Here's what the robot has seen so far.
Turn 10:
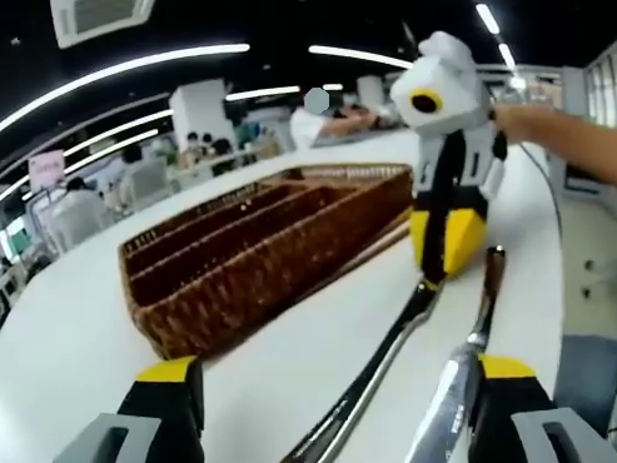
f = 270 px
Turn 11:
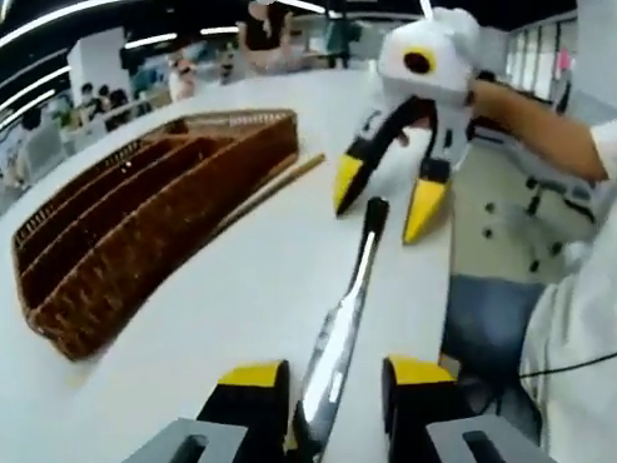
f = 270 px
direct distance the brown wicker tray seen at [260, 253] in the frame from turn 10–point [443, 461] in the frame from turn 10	16.7 centimetres.
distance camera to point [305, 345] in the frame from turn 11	13.0 centimetres.
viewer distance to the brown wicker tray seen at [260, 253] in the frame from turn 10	18.4 centimetres.
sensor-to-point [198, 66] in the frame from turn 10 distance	344.7 centimetres.
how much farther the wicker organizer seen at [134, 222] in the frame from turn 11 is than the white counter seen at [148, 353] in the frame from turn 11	2.5 centimetres.
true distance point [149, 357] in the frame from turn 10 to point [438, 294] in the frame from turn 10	22.8 centimetres.
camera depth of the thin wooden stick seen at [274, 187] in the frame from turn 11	25.8 centimetres.
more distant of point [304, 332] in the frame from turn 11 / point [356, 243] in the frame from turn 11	Point [356, 243] in the frame from turn 11.
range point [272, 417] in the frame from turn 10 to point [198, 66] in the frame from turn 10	470.6 centimetres.
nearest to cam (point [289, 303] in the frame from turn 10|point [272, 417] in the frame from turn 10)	Point [272, 417] in the frame from turn 10.
